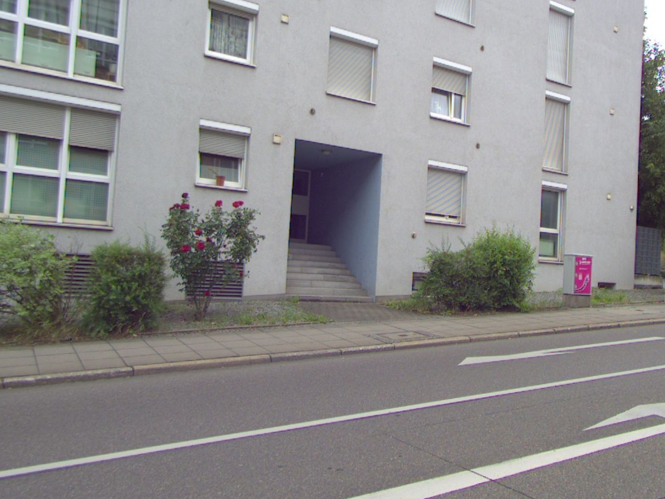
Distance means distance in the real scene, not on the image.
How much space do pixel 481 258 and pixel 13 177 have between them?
31.8 ft

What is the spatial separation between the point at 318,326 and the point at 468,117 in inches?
345

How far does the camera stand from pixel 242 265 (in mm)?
13146

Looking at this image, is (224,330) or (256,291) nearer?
(224,330)

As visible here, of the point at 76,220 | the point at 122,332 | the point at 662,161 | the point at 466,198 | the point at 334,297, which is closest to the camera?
the point at 122,332

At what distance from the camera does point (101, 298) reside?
30.3ft

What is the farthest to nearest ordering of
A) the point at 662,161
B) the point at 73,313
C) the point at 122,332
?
1. the point at 662,161
2. the point at 73,313
3. the point at 122,332

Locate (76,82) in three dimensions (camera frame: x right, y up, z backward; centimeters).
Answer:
(-497, 313, -1142)

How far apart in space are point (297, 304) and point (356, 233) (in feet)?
12.1

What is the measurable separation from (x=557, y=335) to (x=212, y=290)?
6320mm

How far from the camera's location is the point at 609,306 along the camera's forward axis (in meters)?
14.1

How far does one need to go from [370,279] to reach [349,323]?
4.33 meters

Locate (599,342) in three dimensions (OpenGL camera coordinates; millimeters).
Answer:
(4313, -1448, -9330)

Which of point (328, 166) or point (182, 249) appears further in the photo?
point (328, 166)

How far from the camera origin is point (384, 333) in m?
9.94

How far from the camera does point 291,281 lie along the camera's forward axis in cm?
1454

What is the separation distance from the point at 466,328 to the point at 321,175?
835cm

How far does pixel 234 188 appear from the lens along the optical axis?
13000 millimetres

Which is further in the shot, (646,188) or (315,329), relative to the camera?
(646,188)

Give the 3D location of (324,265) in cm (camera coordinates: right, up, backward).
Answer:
(-22, -40, -1564)

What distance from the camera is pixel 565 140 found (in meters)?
18.5

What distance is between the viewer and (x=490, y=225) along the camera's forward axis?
1683 cm

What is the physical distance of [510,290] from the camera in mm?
13814
